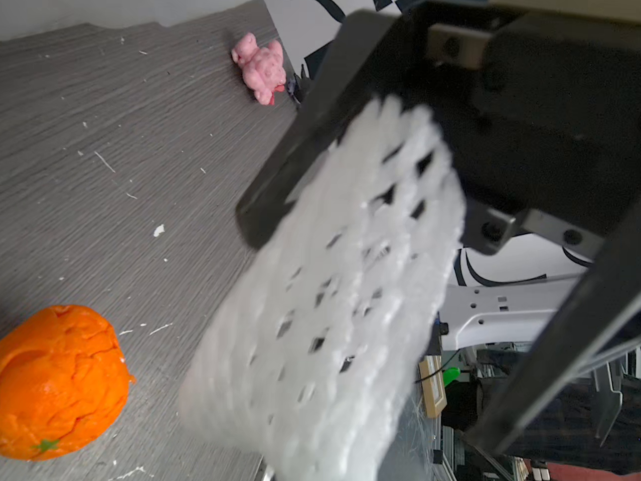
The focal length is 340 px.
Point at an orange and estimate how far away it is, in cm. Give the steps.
Position in the image: (45, 383)
Opposite edges: (7, 335), (89, 443)
Apparent size = sqrt((89 - 7)**2 + (443 - 335)**2) = 136 px
Real size ~ 5.7 cm
Depth = focal length * real size / apparent size = 340 * 5.7 / 136 = 14.2 cm
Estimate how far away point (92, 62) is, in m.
0.24
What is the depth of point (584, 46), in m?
0.08
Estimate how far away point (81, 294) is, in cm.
21.2
